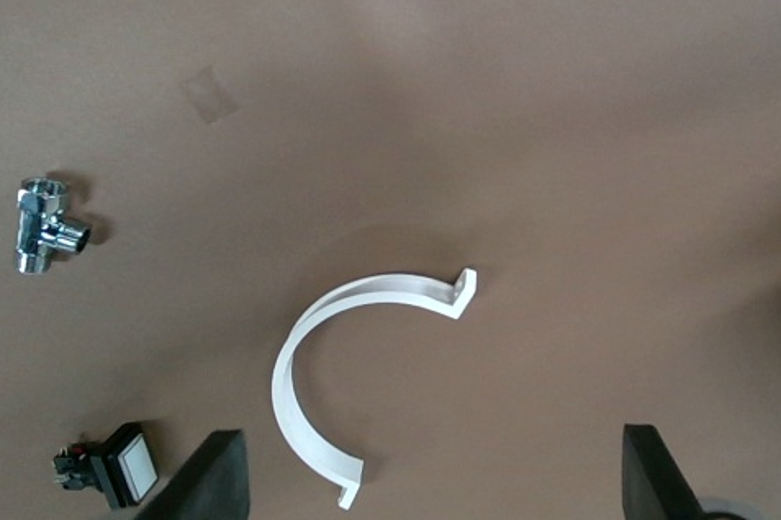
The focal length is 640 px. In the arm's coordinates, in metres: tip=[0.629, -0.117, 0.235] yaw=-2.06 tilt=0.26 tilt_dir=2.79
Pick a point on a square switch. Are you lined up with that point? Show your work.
Square switch: pixel (115, 463)
Where the gripper would land: (446, 167)
Gap right in the picture: about -0.228 m
Gap up in the picture: about -0.189 m
Picture right, in the arm's axes = (cos(yaw), sin(yaw)) = (cos(-2.06), sin(-2.06)) = (-0.470, -0.883)
Picture up, in the arm's axes = (-sin(yaw), cos(yaw)) = (0.883, -0.470)
Move = gap right * picture right + gap up * picture up = -0.228 * (-0.470, -0.883) + (-0.189) * (0.883, -0.470) = (-0.060, 0.290) m
Goal = tip + move = (0.629, -0.117) + (-0.060, 0.290) = (0.569, 0.173) m
Length of the move = sqrt((-0.060)^2 + 0.290^2) = 0.296 m
Lined up (within 0.02 m)? 0.296 >= 0.02, so no
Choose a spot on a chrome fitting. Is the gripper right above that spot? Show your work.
Chrome fitting: pixel (45, 226)
Where the gripper would land: (446, 167)
Gap right in the picture: about -0.245 m
Gap up in the picture: about -0.025 m
Picture right, in the arm's axes = (cos(yaw), sin(yaw)) = (cos(-2.06), sin(-2.06)) = (-0.470, -0.883)
Picture up, in the arm's axes = (-sin(yaw), cos(yaw)) = (0.883, -0.470)
Move = gap right * picture right + gap up * picture up = -0.245 * (-0.470, -0.883) + (-0.025) * (0.883, -0.470) = (0.093, 0.228) m
Goal = tip + move = (0.629, -0.117) + (0.093, 0.228) = (0.722, 0.111) m
Length of the move = sqrt(0.093^2 + 0.228^2) = 0.246 m
Lined up (within 0.02 m)? 0.246 >= 0.02, so no
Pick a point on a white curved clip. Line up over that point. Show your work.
White curved clip: pixel (285, 399)
Where the gripper would land: (446, 167)
Gap right in the picture: about -0.115 m
Gap up in the picture: about -0.156 m
Picture right, in the arm's axes = (cos(yaw), sin(yaw)) = (cos(-2.06), sin(-2.06)) = (-0.470, -0.883)
Picture up, in the arm's axes = (-sin(yaw), cos(yaw)) = (0.883, -0.470)
Move = gap right * picture right + gap up * picture up = -0.115 * (-0.470, -0.883) + (-0.156) * (0.883, -0.470) = (-0.084, 0.175) m
Goal = tip + move = (0.629, -0.117) + (-0.084, 0.175) = (0.545, 0.058) m
Length of the move = sqrt((-0.084)^2 + 0.175^2) = 0.194 m
Lined up to begin with (within 0.02 m)? 0.194 >= 0.02, so no
